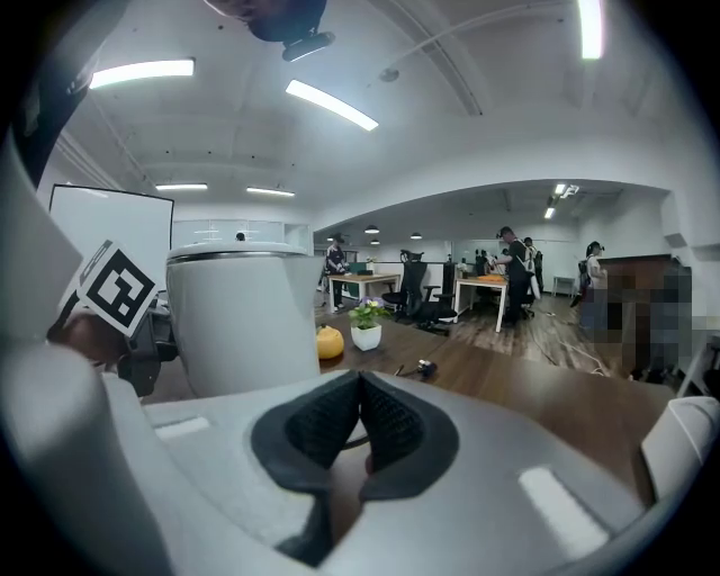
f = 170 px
Is the spot at pixel (460, 311) nearer than 5.8 metres to the camera or not? Reply YES or NO.
YES.
What distance is the spot at pixel (268, 198) from the camera at?
~4.67 metres.
Is the spot at pixel (287, 168) set back farther from the camera than the spot at pixel (458, 315)? Reply YES or NO.
YES.
Which lies at a shorter distance from the camera: the spot at pixel (250, 150) or the spot at pixel (226, 219)?
The spot at pixel (250, 150).
Tell me how far into the scene the spot at pixel (334, 330) sits, measured from the camera.
~0.45 metres.
